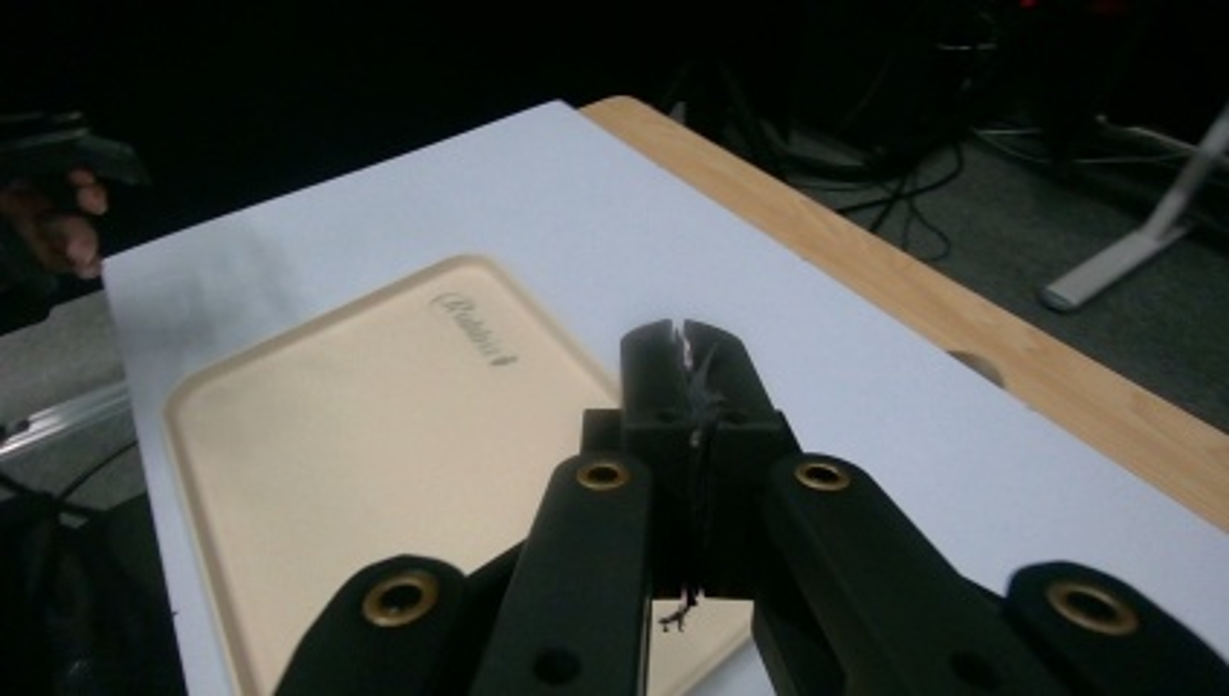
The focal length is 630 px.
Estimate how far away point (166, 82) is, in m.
0.88
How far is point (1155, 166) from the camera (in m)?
1.69
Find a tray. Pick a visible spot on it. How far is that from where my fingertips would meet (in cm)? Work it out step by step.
Where the fingertips would meet: at (662, 395), depth ≈ 11.2 cm
Tray: at (360, 448), depth ≈ 41.6 cm
Forward = object depth − fingertip depth = 41.6 − 11.2 = 30.4 cm
Right of the fingertips ≈ -17.5 cm
Down from the fingertips ≈ 5.7 cm
Total distance = √(forward² + right² + down²) = √(30.4² + (-17.5)² + 5.7²) = 35.5 cm
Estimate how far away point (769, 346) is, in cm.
46.4
